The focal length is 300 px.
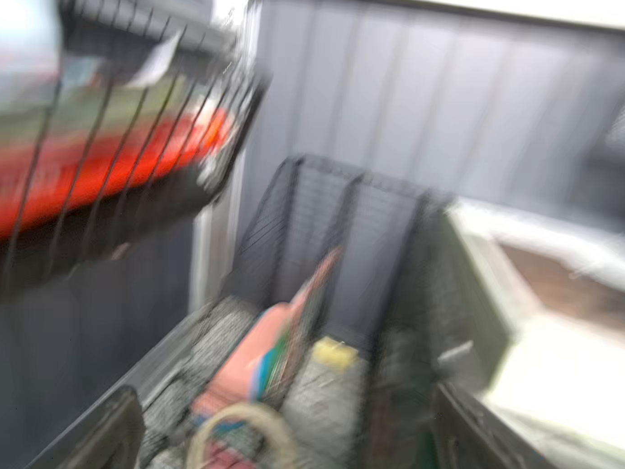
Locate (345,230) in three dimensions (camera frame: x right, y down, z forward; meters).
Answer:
(0.048, -0.007, 0.466)

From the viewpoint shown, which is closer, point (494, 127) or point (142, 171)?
point (142, 171)

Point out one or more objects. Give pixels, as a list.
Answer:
- black wire rack (321, 219)

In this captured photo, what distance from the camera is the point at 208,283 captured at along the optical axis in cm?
50.9

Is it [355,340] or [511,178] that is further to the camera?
[355,340]

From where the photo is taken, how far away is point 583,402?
0.545ft

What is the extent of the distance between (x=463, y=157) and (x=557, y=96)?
10.2 cm

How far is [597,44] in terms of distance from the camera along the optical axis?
33.2 cm

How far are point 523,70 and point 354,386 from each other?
40.9 centimetres

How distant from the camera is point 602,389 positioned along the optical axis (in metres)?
0.16

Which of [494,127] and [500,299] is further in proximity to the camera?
[494,127]

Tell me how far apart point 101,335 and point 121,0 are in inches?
12.84

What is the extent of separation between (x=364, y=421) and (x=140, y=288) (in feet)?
1.06

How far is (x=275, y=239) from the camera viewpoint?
0.50 m

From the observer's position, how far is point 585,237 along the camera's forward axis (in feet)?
1.17

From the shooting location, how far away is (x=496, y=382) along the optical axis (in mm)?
173

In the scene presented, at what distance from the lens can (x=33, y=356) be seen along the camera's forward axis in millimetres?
267

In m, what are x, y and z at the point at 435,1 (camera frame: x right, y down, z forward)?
(0.132, -0.238, 0.339)
